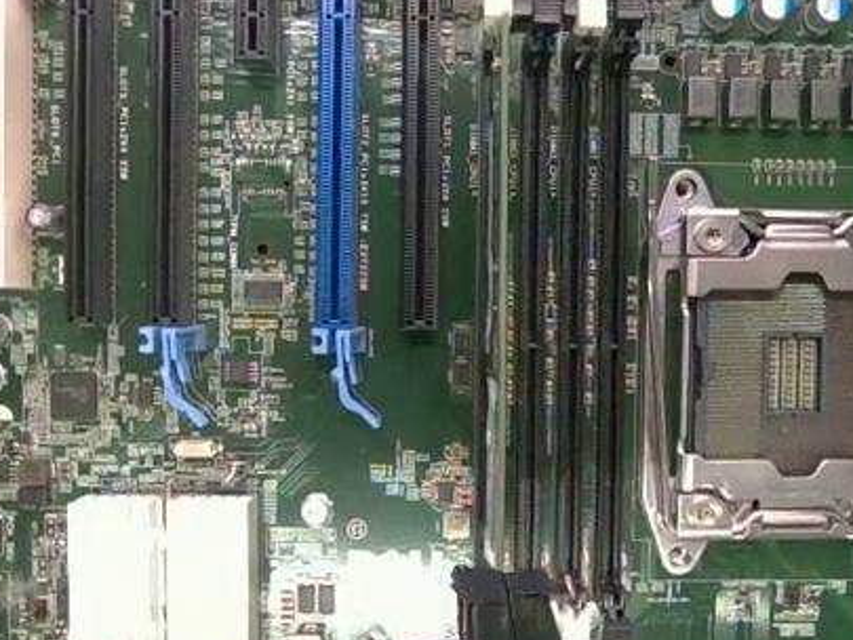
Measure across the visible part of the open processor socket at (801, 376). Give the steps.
Actual size: about 8.3 cm
Edges: (800, 537), (803, 212)
Size in pixels = sqrt((803 - 800)^2 + (537 - 212)^2) = 325 px
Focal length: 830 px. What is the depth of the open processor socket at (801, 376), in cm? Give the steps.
Depth = focal length * actual size / size in pixels = 830 * 8.3 / 325 = 21.2 cm
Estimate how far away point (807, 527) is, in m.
0.211
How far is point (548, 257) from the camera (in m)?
0.211
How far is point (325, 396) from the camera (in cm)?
21.2
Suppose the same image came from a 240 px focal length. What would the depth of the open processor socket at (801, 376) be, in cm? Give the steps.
Depth = focal length * actual size / size in pixels = 240 * 8.3 / 325 = 6.1 cm
